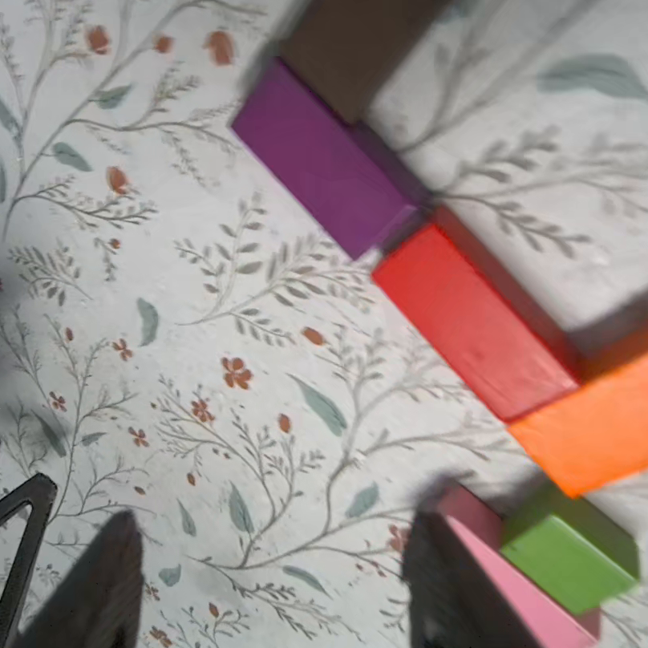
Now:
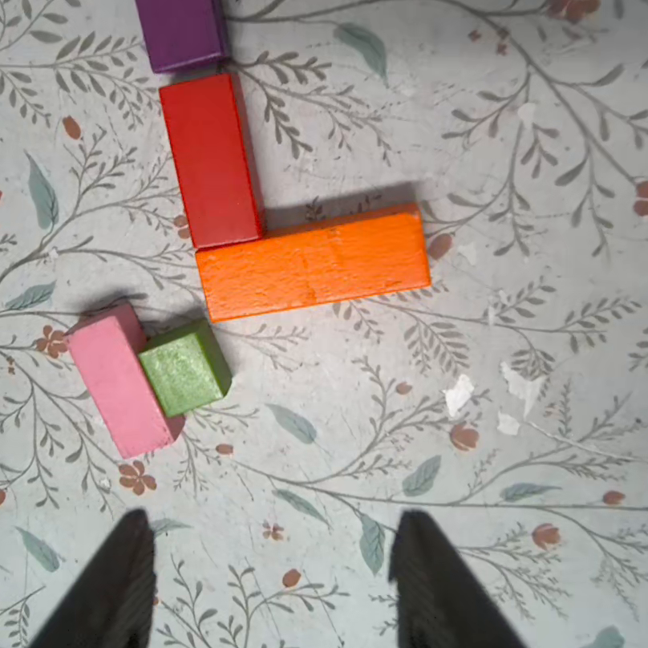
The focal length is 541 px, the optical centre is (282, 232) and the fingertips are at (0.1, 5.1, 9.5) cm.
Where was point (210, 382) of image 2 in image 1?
[609, 564]
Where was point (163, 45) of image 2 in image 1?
[344, 227]
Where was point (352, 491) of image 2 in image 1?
out of view
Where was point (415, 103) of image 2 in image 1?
out of view
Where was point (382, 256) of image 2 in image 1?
out of view
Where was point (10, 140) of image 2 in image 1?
[271, 369]
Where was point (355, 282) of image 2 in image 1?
out of view
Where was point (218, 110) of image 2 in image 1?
[439, 260]
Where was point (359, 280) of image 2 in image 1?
out of view
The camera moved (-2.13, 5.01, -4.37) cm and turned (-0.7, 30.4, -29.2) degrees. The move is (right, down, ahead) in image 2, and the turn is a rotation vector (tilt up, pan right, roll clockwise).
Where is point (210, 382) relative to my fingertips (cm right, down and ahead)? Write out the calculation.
Match in image 1: (609, 564)
Lens distortion: small
Corrected for the turn = (609, 564) rotated by (0.7, -30.4, 29.2) degrees = (123, 568)
Disparity in y = 568 − 382 = 186 px
Pixels from centre = 568 − 232 = 336 px
Depth = (focal length × move down − pixels from centre × move ahead) ÷ disparity = (541 × 5.01 − 336 × (-4.37)) ÷ 186 = (2710.41 − (-1468.32)) ÷ 186 = 4178.73 ÷ 186 = 22.5 cm
Right of the camera ≈ -3.0 cm
Down from the camera ≈ 5.8 cm
From the fingertips = (right, down, depth) − fingertips = (-3.0, 5.8, 22.5) − (0.1, 5.1, 9.5) = (-3.1, 0.7, 13.0) cm
If I closed now, would that point be between the fingertips? no
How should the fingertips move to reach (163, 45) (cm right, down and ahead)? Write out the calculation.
Match in image 1: (344, 227)
Lens distortion: small, but non-square pixels can throw off triangulation
Estimated depth ≈ 20.0 cm
Right of the camera ≈ -4.4 cm
Down from the camera ≈ -6.4 cm
From the fingertips = (right, down, depth) − fingertips = (-4.4, -6.4, 20.0) − (0.1, 5.1, 9.5) = (-4.5, -11.5, 10.5) cm
If I closed now, would that point be between the fingertips? no
